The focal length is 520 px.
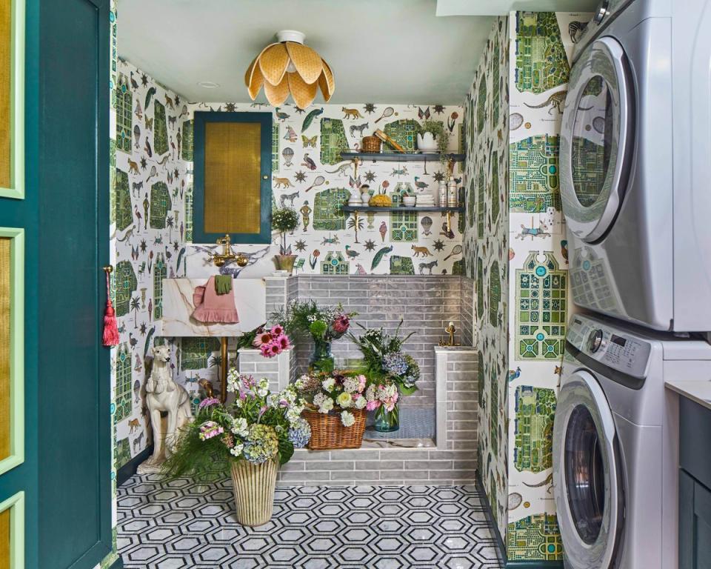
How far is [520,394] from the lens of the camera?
224cm

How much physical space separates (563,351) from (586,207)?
0.69 metres

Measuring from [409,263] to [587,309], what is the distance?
6.41 feet

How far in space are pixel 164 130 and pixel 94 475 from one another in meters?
2.57

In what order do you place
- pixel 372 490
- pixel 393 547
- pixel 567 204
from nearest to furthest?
pixel 567 204
pixel 393 547
pixel 372 490

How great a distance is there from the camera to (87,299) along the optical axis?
1729 mm

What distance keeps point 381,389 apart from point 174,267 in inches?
72.0

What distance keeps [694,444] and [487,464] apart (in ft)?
4.45

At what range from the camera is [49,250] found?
1.54 m

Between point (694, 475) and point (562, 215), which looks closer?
point (694, 475)

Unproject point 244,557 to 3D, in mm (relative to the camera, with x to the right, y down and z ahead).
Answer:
(-506, 1239, 2348)

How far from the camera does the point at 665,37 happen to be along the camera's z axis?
1503 mm

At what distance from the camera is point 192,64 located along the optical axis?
10.4ft

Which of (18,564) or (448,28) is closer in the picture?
(18,564)

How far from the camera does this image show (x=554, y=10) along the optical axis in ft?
7.18

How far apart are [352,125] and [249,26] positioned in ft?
4.76

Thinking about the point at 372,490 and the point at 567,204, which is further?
the point at 372,490

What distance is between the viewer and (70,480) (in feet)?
5.41

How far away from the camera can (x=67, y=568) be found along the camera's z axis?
5.37ft

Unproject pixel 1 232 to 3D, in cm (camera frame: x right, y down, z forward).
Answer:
(-92, -14, 135)

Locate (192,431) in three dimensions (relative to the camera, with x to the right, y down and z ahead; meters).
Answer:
(-0.85, 0.76, 2.68)

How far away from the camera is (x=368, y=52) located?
294 centimetres

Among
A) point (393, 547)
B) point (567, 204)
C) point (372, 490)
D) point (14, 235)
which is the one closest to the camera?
point (14, 235)
